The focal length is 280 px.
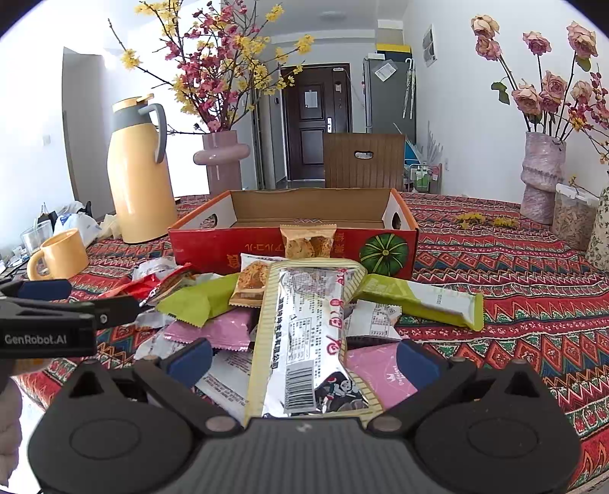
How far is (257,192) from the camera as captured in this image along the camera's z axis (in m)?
0.540

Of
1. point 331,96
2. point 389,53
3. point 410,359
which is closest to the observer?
point 410,359

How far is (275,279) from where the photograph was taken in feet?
0.849

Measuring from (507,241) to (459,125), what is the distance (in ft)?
4.708

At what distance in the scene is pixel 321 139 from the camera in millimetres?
4517

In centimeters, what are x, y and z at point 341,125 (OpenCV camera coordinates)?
(61.8, -255.8, 434.7)

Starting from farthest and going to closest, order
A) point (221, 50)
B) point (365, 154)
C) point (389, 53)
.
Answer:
point (389, 53)
point (365, 154)
point (221, 50)

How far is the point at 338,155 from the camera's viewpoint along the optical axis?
126.8 cm

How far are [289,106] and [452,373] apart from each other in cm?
510.3

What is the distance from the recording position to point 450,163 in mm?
1662

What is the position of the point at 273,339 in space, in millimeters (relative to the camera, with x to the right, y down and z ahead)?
(-24, 50, 213)

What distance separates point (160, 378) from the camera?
2.80 inches

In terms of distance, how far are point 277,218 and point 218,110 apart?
31.1 cm

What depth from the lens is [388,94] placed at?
100.30 inches

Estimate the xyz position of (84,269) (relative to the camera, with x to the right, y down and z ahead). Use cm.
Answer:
(-43.2, -0.9, 43.2)

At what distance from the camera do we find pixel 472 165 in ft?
4.321

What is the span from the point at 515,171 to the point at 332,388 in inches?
47.44

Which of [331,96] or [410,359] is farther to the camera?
[331,96]

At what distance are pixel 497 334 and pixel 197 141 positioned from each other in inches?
125.66

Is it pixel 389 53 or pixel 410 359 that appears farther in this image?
pixel 389 53

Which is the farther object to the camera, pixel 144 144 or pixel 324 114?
pixel 324 114

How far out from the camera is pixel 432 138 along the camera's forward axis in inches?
80.86

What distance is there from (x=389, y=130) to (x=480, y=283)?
3013 mm
